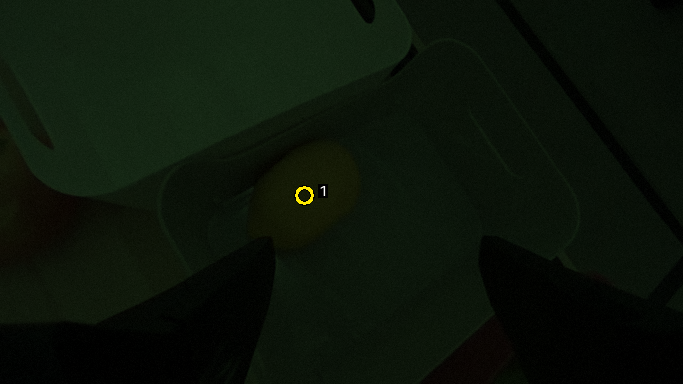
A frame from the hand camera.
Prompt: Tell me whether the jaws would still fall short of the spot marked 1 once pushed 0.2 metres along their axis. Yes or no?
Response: no

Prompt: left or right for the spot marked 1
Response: left

